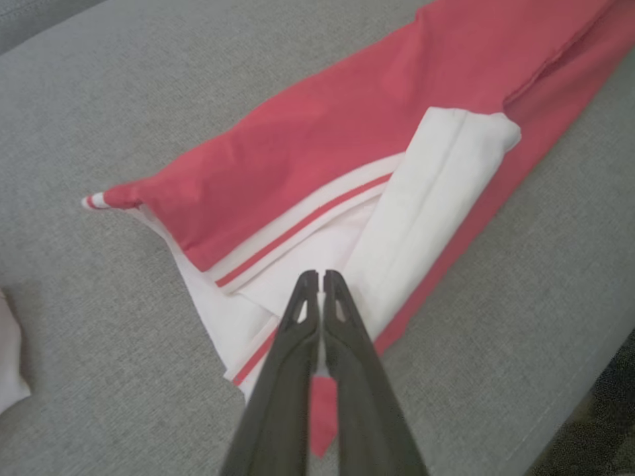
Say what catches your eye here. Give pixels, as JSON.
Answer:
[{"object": "white cloth", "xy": [321, 274]}]

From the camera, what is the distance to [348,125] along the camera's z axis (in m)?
0.175

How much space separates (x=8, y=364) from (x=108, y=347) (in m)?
0.042

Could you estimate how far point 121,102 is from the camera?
22.2cm

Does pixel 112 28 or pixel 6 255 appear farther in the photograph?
pixel 112 28

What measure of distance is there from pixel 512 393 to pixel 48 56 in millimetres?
406

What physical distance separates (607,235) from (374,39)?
20.3 centimetres

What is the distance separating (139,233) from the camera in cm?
17.7

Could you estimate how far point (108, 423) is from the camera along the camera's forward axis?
0.141m

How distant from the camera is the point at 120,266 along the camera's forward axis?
170 mm

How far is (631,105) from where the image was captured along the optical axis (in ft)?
0.741

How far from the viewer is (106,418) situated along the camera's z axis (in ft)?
0.465

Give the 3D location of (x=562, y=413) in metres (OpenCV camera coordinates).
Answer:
(0.131, 0.094, 0.163)

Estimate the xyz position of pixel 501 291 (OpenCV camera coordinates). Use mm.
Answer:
(100, 29, 173)

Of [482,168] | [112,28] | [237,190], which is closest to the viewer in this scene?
[482,168]

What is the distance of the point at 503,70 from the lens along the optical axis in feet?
0.627

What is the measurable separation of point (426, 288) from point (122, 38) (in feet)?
0.976
